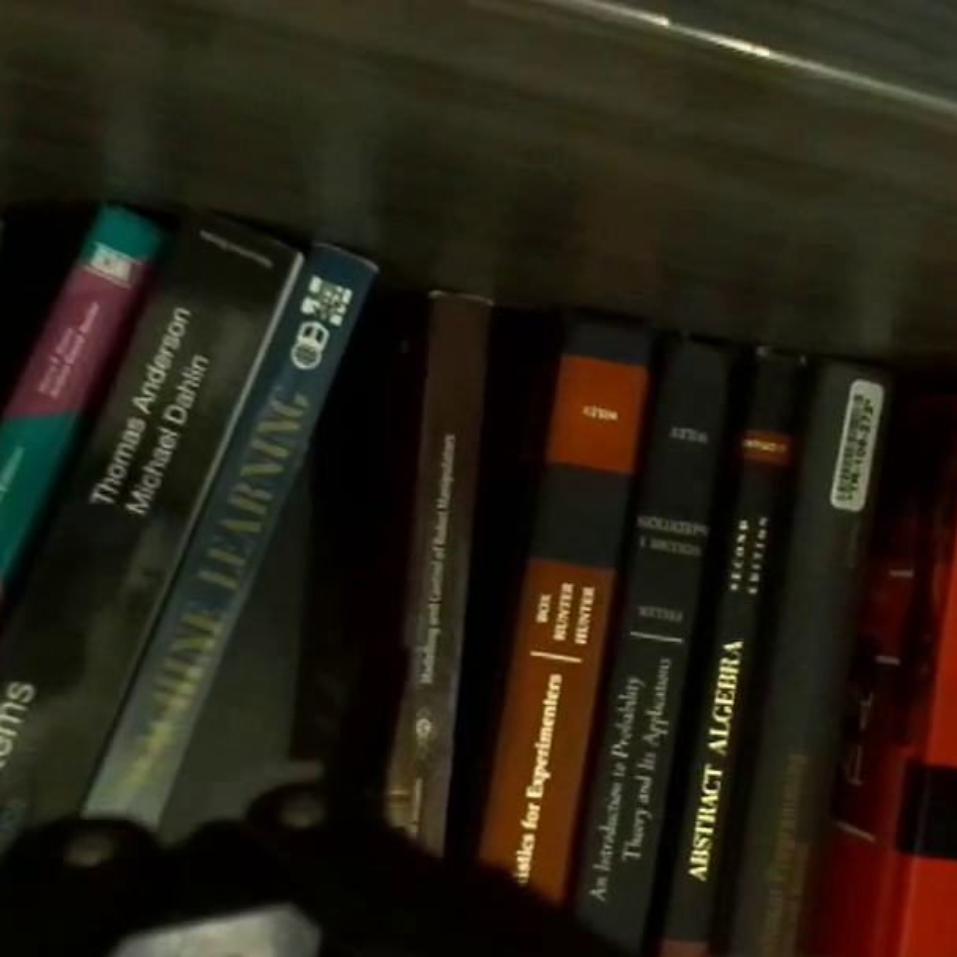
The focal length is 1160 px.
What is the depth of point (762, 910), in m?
0.39
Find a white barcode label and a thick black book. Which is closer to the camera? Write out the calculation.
White barcode label: at (864, 399), depth ≈ 39.5 cm
Thick black book: at (85, 609), depth ≈ 32.5 cm
Compare the depths: 32.5 < 39.5
Closer to the camera: thick black book
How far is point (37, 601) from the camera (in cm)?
32.2
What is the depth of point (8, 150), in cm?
30.4
